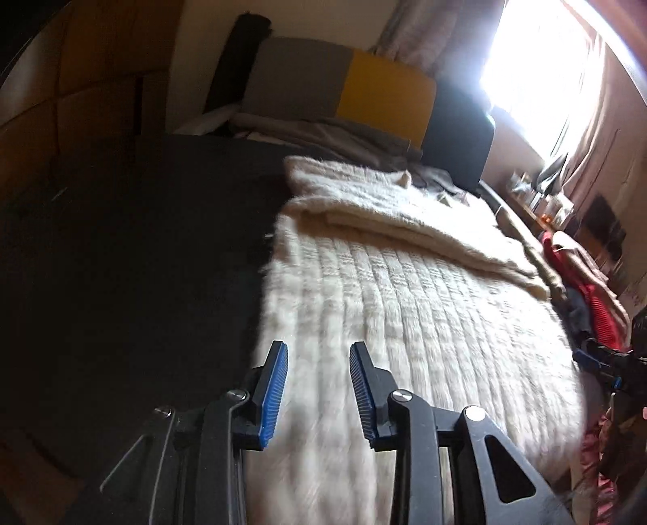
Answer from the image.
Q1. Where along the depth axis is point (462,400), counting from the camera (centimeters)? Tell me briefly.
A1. Roughly 14.8 centimetres from the viewpoint.

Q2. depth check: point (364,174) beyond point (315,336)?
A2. yes

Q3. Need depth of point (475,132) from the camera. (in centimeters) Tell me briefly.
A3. Somewhere near 83.7 centimetres.

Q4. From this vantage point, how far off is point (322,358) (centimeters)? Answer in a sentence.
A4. It's 15.3 centimetres away.

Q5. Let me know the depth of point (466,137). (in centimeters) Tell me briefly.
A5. About 85.2 centimetres.

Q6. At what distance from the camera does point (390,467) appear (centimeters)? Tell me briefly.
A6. Depth: 10.8 centimetres.

